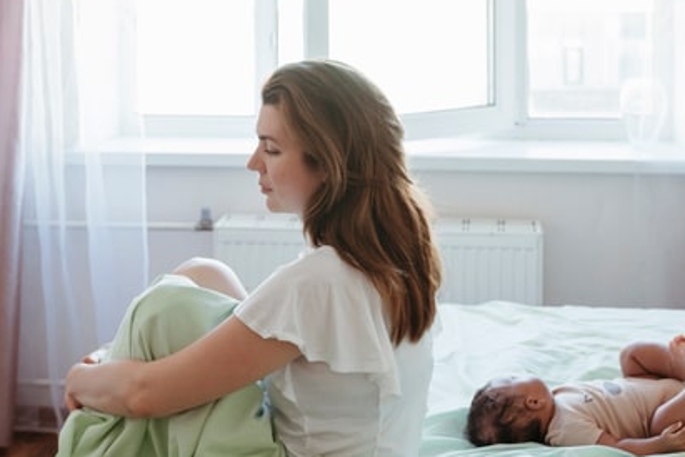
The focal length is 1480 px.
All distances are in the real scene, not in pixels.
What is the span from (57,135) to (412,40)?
0.94 metres

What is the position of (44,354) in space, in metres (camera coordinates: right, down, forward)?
(-0.78, 0.33, 3.90)

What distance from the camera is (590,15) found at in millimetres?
3881

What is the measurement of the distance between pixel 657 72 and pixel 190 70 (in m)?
1.24

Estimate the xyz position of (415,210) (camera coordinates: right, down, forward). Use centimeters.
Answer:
(10, -2, 194)

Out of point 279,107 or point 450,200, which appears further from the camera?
point 450,200

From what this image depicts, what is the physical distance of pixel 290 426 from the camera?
1.94 meters

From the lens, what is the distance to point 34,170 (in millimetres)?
3716

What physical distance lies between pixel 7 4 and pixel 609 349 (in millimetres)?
1738

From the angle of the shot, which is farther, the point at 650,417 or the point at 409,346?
the point at 650,417

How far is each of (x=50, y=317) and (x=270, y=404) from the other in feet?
6.20

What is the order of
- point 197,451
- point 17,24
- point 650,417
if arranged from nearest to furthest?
1. point 197,451
2. point 650,417
3. point 17,24

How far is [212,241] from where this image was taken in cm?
390

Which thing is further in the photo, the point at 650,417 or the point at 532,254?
the point at 532,254

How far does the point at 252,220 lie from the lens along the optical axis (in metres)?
3.78

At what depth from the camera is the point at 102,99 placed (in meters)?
3.70

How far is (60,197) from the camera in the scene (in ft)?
12.2

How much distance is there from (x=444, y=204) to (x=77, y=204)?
95 centimetres

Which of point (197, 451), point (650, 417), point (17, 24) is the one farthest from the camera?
point (17, 24)

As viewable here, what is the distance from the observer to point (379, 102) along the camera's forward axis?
6.35 ft

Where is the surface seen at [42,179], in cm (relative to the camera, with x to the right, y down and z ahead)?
(-75, -12, 371)

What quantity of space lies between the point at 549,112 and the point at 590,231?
1.32ft

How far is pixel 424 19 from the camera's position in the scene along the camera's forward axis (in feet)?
12.5
